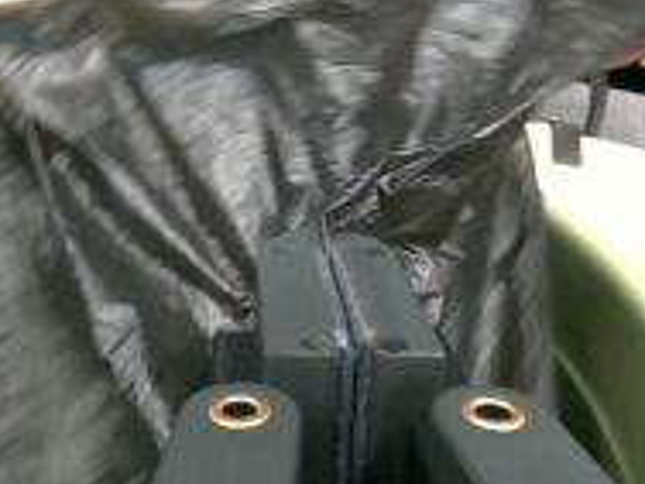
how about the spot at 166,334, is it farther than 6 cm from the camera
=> yes
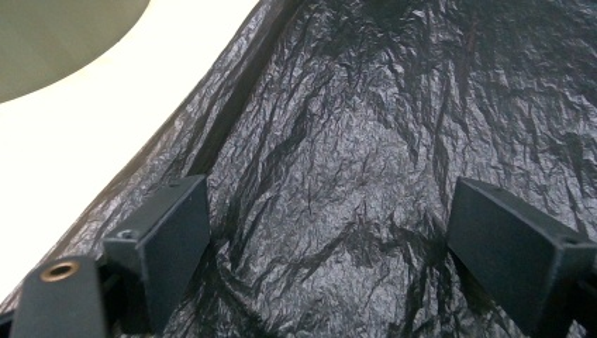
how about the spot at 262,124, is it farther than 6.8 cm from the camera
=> yes
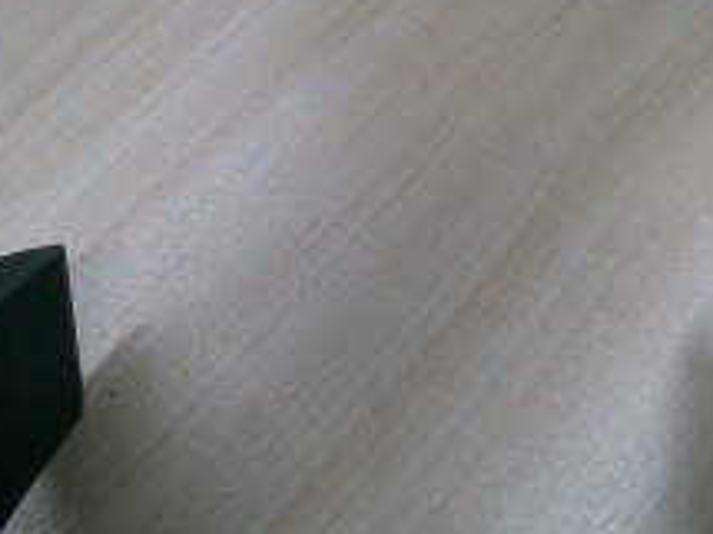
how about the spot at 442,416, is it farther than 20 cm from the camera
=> no
